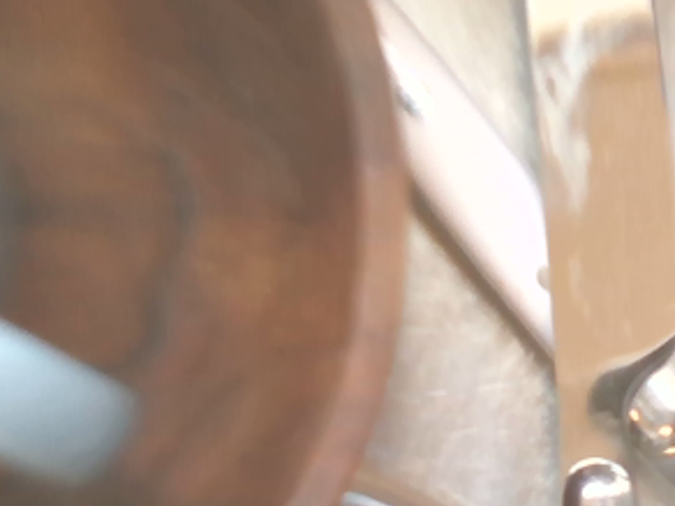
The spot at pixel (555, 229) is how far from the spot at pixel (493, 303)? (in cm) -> 1.8
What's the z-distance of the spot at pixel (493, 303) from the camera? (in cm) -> 23.6
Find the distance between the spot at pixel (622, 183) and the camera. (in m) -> 0.228
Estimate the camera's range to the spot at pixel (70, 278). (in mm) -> 228
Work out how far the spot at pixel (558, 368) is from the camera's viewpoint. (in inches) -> 8.9
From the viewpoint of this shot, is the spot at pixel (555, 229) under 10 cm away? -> No.
